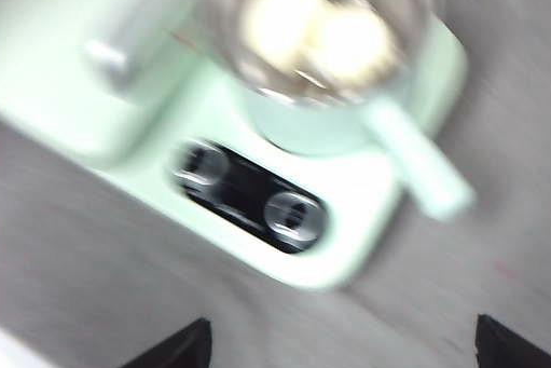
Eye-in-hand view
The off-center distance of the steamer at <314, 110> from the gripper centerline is 2 cm left.
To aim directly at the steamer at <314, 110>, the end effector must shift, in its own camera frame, up.
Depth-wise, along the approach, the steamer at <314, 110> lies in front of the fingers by 21 cm.
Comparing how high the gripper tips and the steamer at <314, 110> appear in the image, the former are lower.
